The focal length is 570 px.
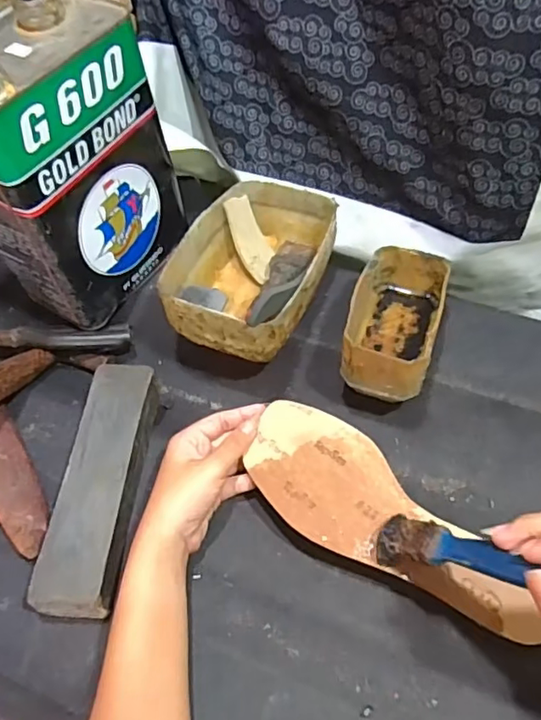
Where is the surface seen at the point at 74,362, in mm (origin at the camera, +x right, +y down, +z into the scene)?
(-198, 2, 578)

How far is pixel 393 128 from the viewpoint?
0.629 metres

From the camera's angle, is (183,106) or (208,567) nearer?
(208,567)

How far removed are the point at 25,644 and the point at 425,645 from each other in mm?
275

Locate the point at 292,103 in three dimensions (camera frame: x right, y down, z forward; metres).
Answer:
(0.027, -0.313, 0.687)

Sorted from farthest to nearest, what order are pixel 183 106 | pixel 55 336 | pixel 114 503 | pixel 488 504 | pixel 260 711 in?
pixel 183 106 > pixel 55 336 > pixel 488 504 > pixel 114 503 > pixel 260 711

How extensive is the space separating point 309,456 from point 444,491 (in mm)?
132

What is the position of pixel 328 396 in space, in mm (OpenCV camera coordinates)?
(54, 34, 532)

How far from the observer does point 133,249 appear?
0.551 metres

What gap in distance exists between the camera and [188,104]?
28.28 inches

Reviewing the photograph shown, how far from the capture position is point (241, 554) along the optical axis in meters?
0.429

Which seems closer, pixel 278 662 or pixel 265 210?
pixel 278 662

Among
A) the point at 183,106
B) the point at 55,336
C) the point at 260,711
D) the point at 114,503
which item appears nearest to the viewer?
the point at 260,711

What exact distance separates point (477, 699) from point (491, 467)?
18.0 cm

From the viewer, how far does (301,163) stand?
2.364ft

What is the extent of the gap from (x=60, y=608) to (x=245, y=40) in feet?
2.049

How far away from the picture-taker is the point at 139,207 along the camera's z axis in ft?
1.756

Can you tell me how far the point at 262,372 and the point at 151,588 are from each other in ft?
0.773

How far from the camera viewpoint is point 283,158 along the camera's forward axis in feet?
2.378

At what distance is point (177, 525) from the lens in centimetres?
38.7

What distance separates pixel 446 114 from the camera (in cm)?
56.8

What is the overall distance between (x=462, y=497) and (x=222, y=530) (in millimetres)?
199
